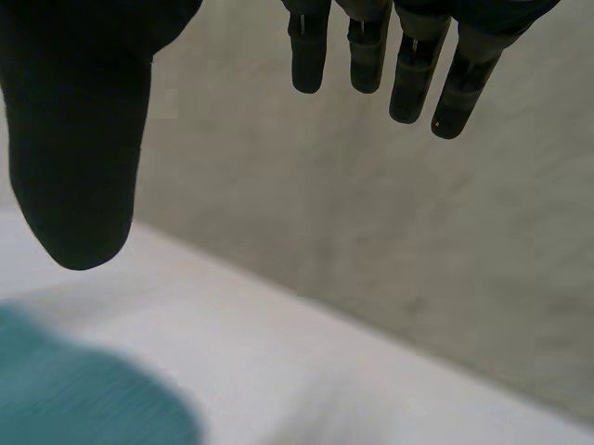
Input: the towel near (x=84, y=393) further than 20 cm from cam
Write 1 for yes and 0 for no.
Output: 1
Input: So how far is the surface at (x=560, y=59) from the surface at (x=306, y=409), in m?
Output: about 0.568 m
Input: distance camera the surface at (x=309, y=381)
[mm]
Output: about 464 mm
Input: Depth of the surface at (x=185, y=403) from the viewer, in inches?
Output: about 15.0 in
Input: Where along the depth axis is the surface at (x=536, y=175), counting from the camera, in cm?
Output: about 52.3 cm
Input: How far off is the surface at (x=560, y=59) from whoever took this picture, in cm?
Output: about 49.9 cm
